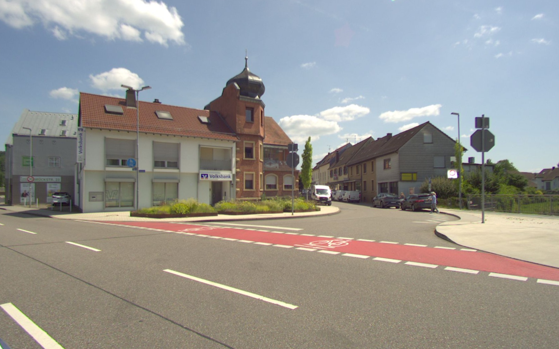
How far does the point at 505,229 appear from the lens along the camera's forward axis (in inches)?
420

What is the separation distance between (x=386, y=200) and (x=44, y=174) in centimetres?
4079

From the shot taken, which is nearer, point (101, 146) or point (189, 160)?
point (101, 146)

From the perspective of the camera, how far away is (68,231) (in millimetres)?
12962

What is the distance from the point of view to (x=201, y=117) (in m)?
31.8

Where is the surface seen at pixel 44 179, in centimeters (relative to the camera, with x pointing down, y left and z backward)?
(64, 2941, -4014)

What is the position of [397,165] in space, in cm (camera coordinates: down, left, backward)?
(-107, -1410, -4075)

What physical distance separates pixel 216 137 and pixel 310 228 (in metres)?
17.6

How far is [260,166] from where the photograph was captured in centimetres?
3234

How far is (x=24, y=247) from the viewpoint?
869cm

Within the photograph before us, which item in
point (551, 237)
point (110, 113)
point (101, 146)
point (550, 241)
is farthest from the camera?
point (110, 113)

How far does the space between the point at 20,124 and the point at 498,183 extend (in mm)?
56388

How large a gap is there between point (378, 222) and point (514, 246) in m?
7.70

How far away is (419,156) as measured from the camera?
133 ft

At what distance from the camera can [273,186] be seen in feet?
113

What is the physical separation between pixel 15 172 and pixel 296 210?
3678cm

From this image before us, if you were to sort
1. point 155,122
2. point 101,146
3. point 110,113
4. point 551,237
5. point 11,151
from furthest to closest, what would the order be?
1. point 11,151
2. point 155,122
3. point 110,113
4. point 101,146
5. point 551,237

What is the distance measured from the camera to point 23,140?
39534 millimetres

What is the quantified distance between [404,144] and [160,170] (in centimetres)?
2843

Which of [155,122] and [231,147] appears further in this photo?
[231,147]

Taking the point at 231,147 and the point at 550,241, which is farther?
the point at 231,147

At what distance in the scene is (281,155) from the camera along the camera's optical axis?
1453 inches

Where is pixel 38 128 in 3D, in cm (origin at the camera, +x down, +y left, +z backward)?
(-581, 3116, -4170)
